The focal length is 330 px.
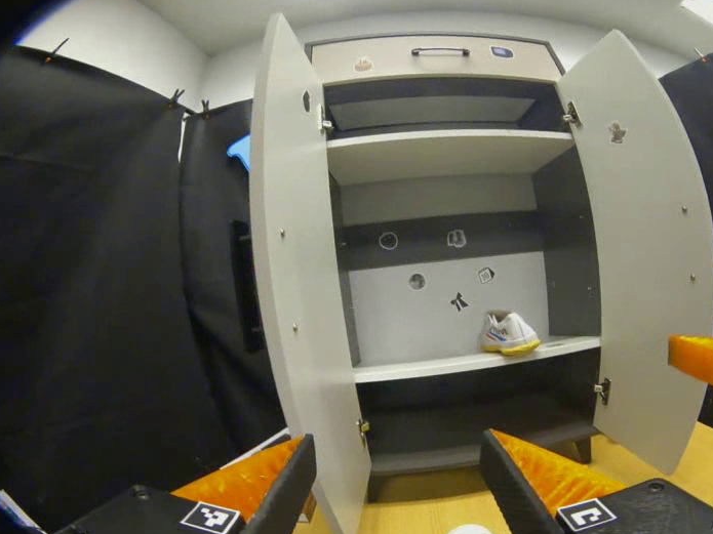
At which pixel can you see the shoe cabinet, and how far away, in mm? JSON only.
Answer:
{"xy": [459, 205], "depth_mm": 732}

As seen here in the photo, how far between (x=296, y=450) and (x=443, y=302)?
643 mm

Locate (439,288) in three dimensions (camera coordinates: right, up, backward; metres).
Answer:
(0.189, -0.055, -0.728)

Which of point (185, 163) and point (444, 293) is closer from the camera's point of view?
point (444, 293)

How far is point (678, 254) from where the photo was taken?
251 millimetres

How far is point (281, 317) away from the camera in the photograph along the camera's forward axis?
26.6cm

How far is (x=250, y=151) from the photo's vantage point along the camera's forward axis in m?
0.261

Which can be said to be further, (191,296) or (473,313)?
(191,296)

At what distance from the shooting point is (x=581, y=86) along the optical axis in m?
0.383

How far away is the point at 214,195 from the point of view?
104.8 centimetres

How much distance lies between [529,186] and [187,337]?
43.68 inches

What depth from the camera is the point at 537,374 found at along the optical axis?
0.672 m

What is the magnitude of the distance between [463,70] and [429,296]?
1.822 ft

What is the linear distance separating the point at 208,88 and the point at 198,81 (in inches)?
5.13

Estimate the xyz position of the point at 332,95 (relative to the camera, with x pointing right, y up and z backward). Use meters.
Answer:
(-0.057, 0.370, -0.547)

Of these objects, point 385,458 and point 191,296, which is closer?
point 385,458

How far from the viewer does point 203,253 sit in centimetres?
102.4

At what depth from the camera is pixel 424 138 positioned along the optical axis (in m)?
0.512
